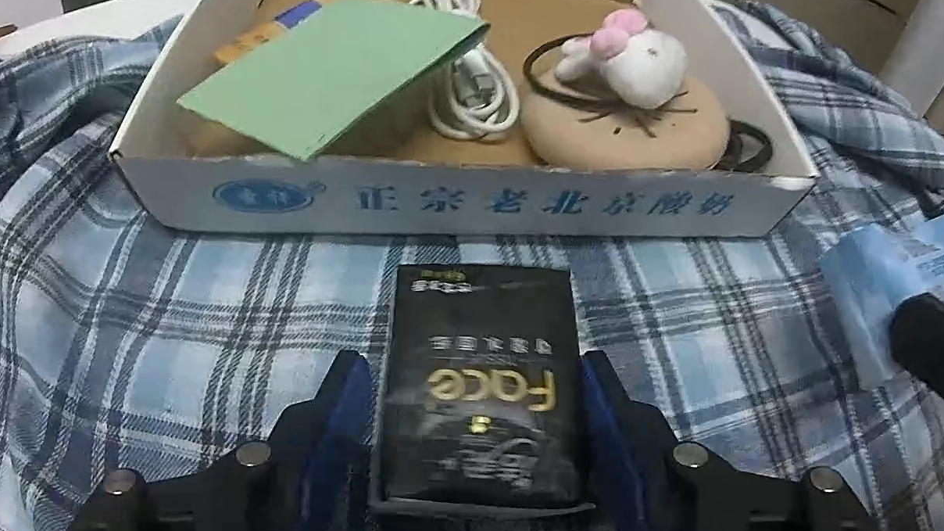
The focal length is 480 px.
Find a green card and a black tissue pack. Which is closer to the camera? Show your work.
Green card: at (296, 91), depth ≈ 13.6 cm
Black tissue pack: at (478, 413), depth ≈ 10.4 cm
Depths: 10.4 < 13.6
Closer: black tissue pack
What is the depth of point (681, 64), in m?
0.16
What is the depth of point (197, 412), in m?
0.11
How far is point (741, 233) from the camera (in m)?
0.17
